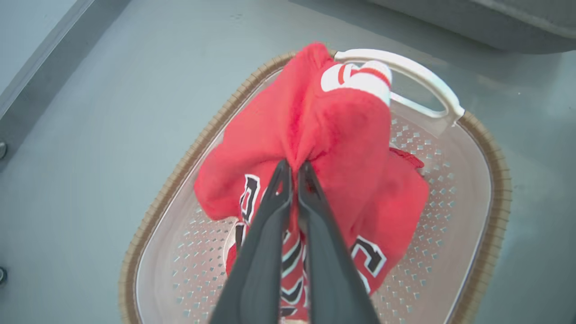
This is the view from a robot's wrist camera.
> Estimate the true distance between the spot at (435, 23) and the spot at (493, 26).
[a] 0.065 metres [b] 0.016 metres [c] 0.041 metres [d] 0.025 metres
a
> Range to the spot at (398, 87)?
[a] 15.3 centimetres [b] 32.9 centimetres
b
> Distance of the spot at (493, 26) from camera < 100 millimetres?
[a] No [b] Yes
a
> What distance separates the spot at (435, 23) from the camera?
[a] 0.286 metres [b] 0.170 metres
a
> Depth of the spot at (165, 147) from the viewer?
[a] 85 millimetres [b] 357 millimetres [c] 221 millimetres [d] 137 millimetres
b
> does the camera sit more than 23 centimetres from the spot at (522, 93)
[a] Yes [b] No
a
